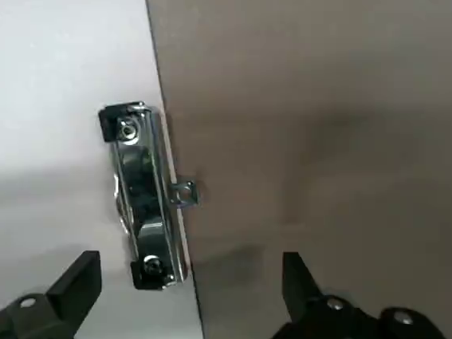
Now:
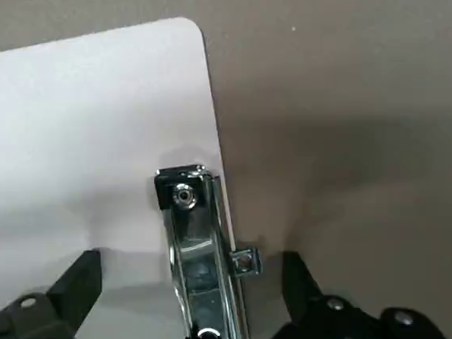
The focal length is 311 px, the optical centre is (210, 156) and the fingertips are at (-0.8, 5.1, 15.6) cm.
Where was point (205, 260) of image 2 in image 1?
[145, 181]
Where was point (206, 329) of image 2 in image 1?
[150, 256]
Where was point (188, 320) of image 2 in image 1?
[134, 247]
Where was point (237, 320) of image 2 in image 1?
[178, 247]
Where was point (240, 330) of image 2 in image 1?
[179, 258]
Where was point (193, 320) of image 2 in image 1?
[139, 249]
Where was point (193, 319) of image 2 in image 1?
[139, 248]
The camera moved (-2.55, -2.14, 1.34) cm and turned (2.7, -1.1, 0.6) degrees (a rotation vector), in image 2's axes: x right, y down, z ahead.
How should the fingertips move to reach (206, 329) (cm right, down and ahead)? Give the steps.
In image 1: (150, 256)
Lens distortion: small
With the camera's turn undone = (150, 256) rotated by (-2.7, 1.1, -0.6) degrees = (156, 273)
Parallax in y = 273 - 329 = -56 px
Pixels from centre = 273 - 156 = 117 px
Depth = (focal length × move down - pixels from centre × move ahead) / parallax = (311 × (-2.14) - 117 × 1.34) / (-56) = (-665.54 - 156.78) / (-56) = -822.32 / (-56) = 14.7 cm
Right of the camera = (x - centre x) × depth / focal length = (206 - 210) × 14.7 / 311 = -0.2 cm
Down from the camera = (y - centre y) × depth / focal length = (329 - 156) × 14.7 / 311 = 8.2 cm
Offset = (right, down, depth) - fingertips = (-0.2, 8.2, 14.7) - (-0.8, 5.1, 15.6) = (0.6, 3.1, -0.9) cm
Between the fingers? no
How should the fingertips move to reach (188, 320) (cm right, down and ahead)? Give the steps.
In image 1: (134, 247)
Lens distortion: small
With the camera's turn undone = (134, 247) rotated by (-2.7, 1.1, -0.6) degrees = (140, 263)
Parallax in y = 263 - 320 = -57 px
Pixels from centre = 263 - 156 = 107 px
Depth = (focal length × move down - pixels from centre × move ahead) / parallax = (311 × (-2.14) - 107 × 1.34) / (-57) = (-665.54 - 143.38) / (-57) = -808.92 / (-57) = 14.2 cm
Right of the camera = (x - centre x) × depth / focal length = (188 - 210) × 14.2 / 311 = -1.0 cm
Down from the camera = (y - centre y) × depth / focal length = (320 - 156) × 14.2 / 311 = 7.5 cm
Offset = (right, down, depth) - fingertips = (-1.0, 7.5, 14.2) - (-0.8, 5.1, 15.6) = (-0.2, 2.4, -1.4) cm
Between the fingers? no
